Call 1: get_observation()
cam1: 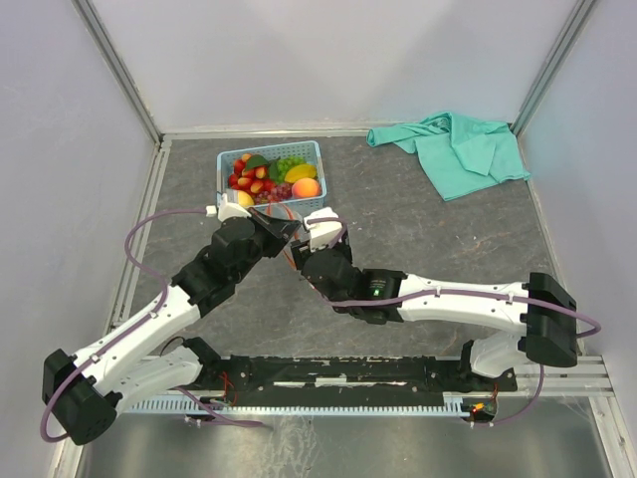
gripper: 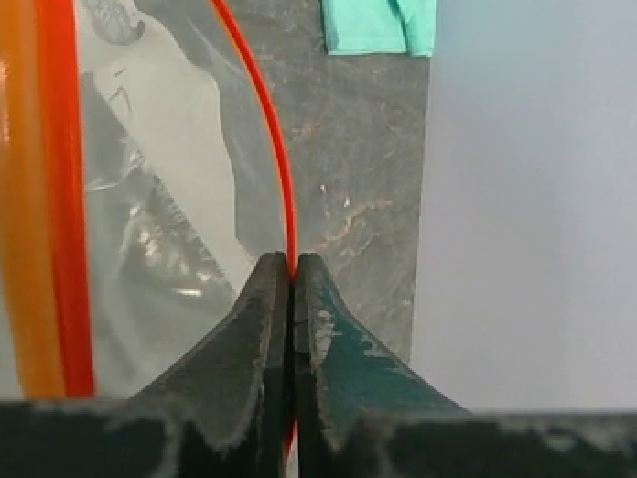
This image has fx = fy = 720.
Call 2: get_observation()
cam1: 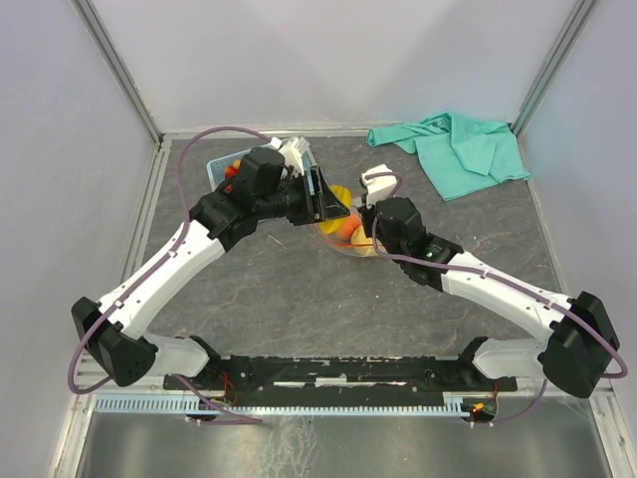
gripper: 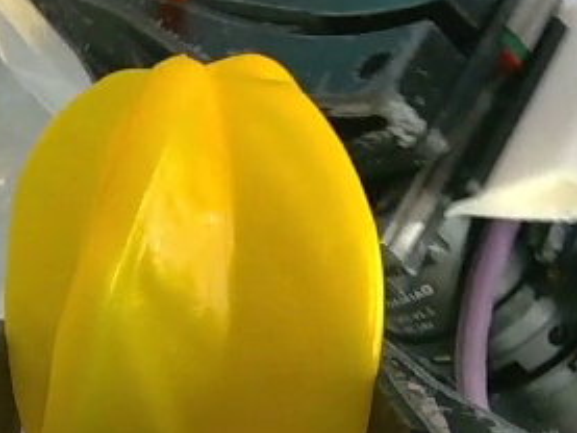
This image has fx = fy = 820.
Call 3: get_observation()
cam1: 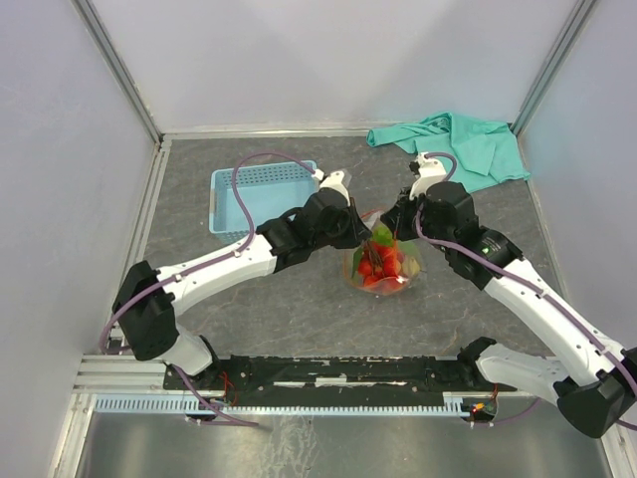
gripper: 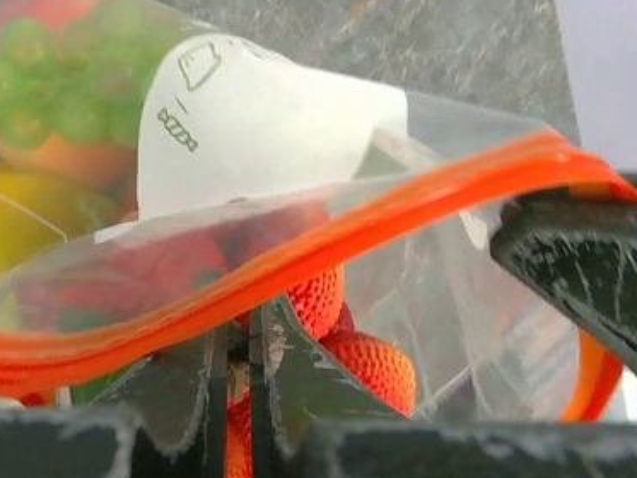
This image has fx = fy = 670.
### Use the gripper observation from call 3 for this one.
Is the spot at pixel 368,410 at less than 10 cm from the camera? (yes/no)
yes

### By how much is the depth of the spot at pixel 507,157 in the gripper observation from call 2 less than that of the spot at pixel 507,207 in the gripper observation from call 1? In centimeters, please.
65.6 cm

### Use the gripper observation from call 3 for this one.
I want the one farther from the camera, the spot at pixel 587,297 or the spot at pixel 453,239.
the spot at pixel 453,239

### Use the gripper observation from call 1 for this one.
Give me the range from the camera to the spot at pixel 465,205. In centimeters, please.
84.1 cm

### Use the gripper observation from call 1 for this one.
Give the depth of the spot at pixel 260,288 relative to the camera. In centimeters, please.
12.4 cm

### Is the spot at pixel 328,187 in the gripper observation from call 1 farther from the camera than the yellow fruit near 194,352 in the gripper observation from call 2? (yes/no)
yes

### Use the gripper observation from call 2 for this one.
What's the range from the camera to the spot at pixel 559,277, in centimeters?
19.9 cm

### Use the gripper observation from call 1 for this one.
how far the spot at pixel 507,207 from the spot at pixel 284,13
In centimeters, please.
38.2 cm

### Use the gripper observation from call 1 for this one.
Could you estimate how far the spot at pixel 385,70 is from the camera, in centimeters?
73.5 cm

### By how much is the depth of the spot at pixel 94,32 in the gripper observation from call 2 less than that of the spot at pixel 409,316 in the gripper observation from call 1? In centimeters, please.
60.5 cm

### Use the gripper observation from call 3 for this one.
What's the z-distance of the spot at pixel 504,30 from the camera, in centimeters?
53.2 cm

